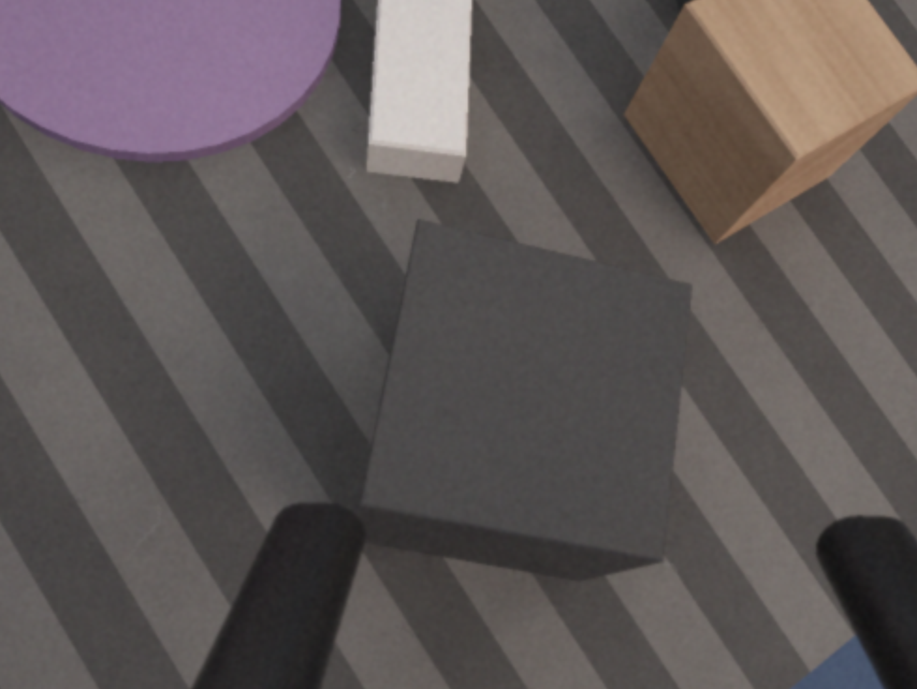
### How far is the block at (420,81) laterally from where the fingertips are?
Should be 3.6 cm to the left.

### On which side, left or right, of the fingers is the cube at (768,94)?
Pretty sure it's right.

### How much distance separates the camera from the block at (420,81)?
21.1 cm or so.

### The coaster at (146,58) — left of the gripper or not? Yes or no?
yes

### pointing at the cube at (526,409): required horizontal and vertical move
About 0.9 cm to the left and 0.2 cm up.

